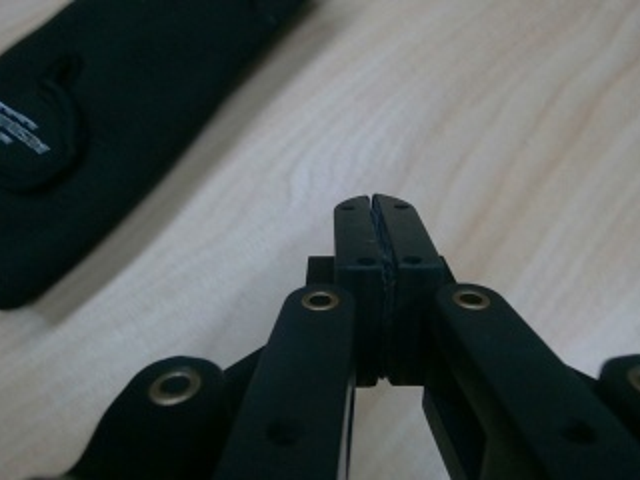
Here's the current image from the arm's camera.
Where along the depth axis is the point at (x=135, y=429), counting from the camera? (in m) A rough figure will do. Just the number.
0.05
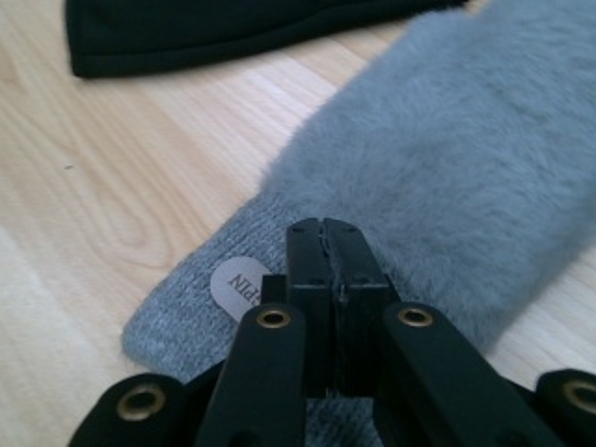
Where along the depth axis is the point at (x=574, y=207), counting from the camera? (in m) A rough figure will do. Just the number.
0.12
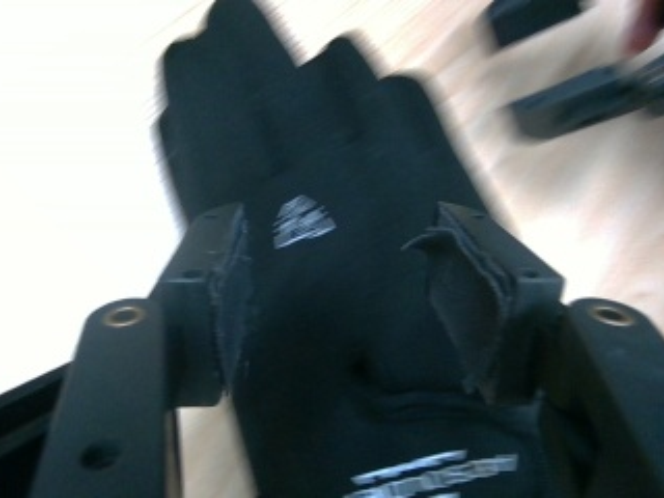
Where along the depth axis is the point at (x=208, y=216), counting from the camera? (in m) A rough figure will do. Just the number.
0.10
